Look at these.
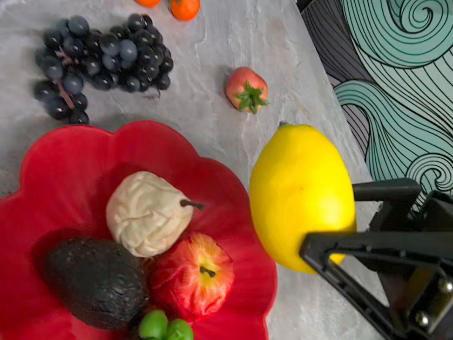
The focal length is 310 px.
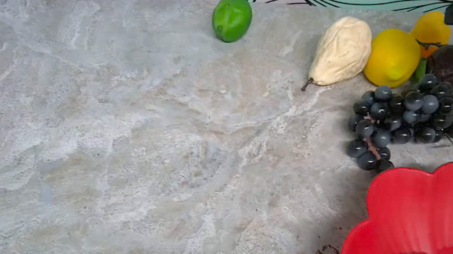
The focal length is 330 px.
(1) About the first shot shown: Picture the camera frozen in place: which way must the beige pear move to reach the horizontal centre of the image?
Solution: Right.
